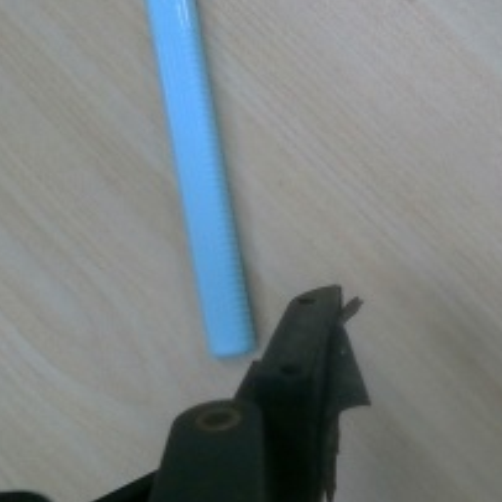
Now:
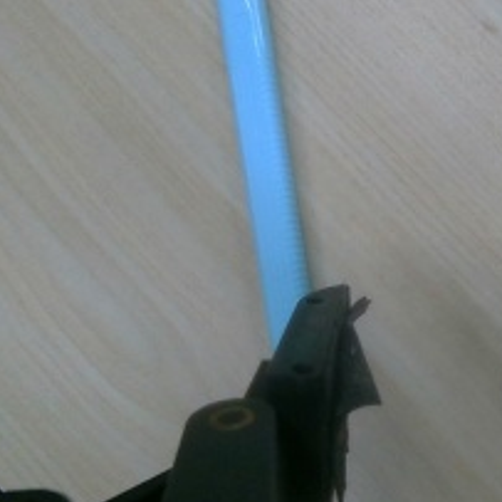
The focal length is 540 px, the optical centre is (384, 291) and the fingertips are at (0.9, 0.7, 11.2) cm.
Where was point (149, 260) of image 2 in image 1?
[82, 233]
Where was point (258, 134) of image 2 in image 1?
[183, 103]
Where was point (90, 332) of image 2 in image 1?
[24, 307]
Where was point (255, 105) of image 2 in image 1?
[180, 75]
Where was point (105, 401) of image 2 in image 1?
[40, 377]
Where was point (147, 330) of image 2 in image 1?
[81, 303]
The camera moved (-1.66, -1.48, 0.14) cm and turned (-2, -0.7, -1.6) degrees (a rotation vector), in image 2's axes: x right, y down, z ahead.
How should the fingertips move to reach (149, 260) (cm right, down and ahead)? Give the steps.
In image 1: (82, 233)
Lens distortion: small
Corrected for the turn = (82, 233) rotated by (2, 0.7, 1.6) degrees = (91, 206)
Parallax in x = 91 - 149 = -58 px
Pixels from centre = 91 - 384 = -293 px
Depth = (focal length * move right - pixels from centre * move ahead) / parallax = (540 * (-1.66) - (-293) * 0.14) / (-58) = (-896.4 - (-41.02)) / (-58) = -855.38 / (-58) = 14.7 cm
Right of the camera = (x - centre x) * depth / focal length = (149 - 384) * 14.7 / 540 = -6.4 cm
Down from the camera = (y - centre y) * depth / focal length = (260 - 291) * 14.7 / 540 = -0.8 cm
Offset = (right, down, depth) - fingertips = (-6.4, -0.8, 14.7) - (0.9, 0.7, 11.2) = (-7.3, -1.5, 3.5) cm
Between the fingers? no
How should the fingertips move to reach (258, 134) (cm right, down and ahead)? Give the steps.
In image 1: (183, 103)
Lens distortion: small
Corrected for the turn = (183, 103) rotated by (2, 0.7, 1.6) degrees = (194, 77)
Parallax in x = 194 - 258 = -64 px
Pixels from centre = 194 - 384 = -190 px
Depth = (focal length * move right - pixels from centre * move ahead) / parallax = (540 * (-1.66) - (-190) * 0.14) / (-64) = (-896.4 - (-26.6)) / (-64) = -869.8 / (-64) = 13.6 cm
Right of the camera = (x - centre x) * depth / focal length = (258 - 384) * 13.6 / 540 = -3.2 cm
Down from the camera = (y - centre y) * depth / focal length = (134 - 291) * 13.6 / 540 = -4.0 cm
Offset = (right, down, depth) - fingertips = (-3.2, -4.0, 13.6) - (0.9, 0.7, 11.2) = (-4.1, -4.7, 2.4) cm
Between the fingers? no
